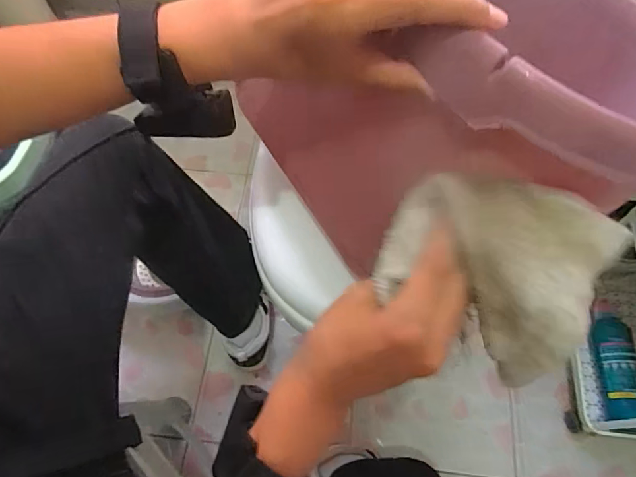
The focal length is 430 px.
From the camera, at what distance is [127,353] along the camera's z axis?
866mm

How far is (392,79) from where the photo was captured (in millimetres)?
252

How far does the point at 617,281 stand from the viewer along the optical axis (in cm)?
87.0

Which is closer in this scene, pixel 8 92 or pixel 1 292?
pixel 8 92

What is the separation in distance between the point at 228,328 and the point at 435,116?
59.5cm

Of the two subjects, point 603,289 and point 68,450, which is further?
point 603,289

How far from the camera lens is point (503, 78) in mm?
219

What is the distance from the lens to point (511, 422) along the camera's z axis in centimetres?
79.7

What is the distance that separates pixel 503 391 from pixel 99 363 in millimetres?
701

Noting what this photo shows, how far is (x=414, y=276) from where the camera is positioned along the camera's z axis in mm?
261

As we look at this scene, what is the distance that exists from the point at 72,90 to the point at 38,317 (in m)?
0.302

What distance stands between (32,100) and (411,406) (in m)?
0.772

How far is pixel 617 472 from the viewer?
0.747 metres

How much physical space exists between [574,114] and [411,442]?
72.7 cm

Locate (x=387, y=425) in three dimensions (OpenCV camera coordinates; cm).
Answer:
(13.3, 35.5, 81.4)

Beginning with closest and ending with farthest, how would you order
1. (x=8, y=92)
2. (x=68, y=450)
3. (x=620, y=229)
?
(x=620, y=229) < (x=8, y=92) < (x=68, y=450)

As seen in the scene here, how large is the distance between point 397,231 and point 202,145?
0.906 meters

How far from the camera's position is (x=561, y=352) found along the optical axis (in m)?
0.260

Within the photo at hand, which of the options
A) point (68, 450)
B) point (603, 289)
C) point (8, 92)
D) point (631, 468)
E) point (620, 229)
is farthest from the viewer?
point (603, 289)

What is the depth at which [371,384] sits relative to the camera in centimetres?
28.3

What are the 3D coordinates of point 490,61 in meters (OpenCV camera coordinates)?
(0.087, -0.089, 0.219)

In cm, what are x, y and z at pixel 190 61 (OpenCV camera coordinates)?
(-8.0, -11.1, 27.5)
